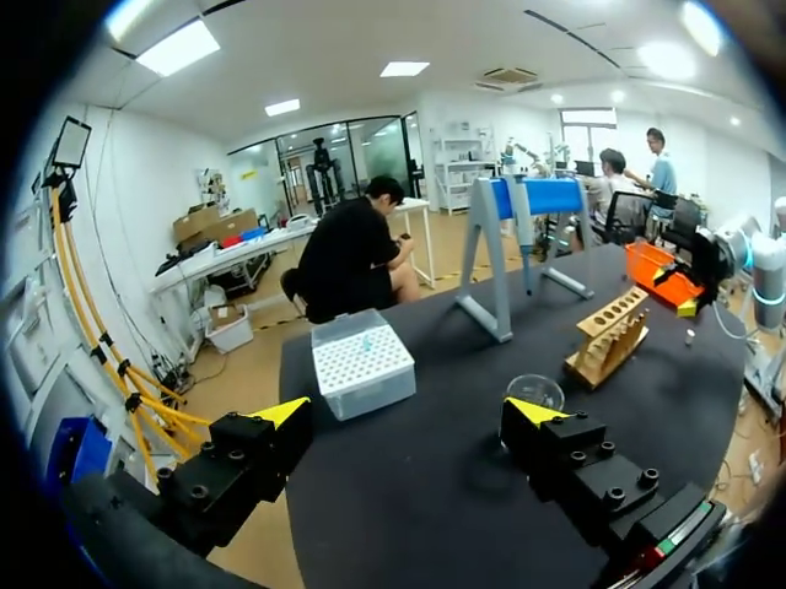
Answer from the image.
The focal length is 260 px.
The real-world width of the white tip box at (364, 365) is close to 128 millimeters.
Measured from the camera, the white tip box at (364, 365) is 342 millimeters away.
